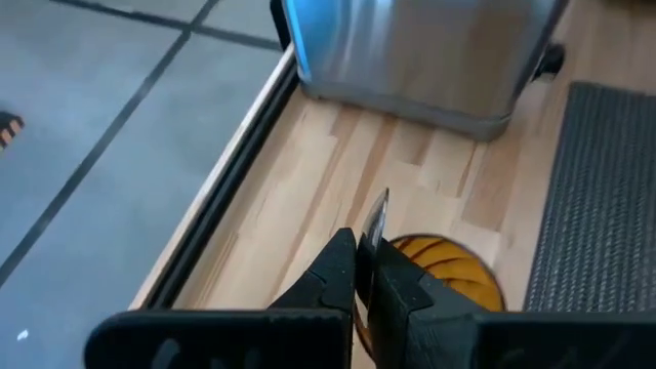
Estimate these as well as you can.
Of the surface at 566,279 and the surface at 494,171, the one nearer the lens is the surface at 566,279.
The camera is separated from the surface at 64,235 by 1.494 m.
The depth at the surface at 531,301 is 0.290 m.
The surface at 97,297 is farther from the camera than the surface at 202,230 by 0.983 m.
Straight-line distance, the surface at 202,230 to the surface at 531,301: 0.326 m.
The surface at 29,23 has a depth from the camera of 2.254 m.
A string stretched from the surface at 566,279 to the surface at 29,23 would measure 3.232 m.
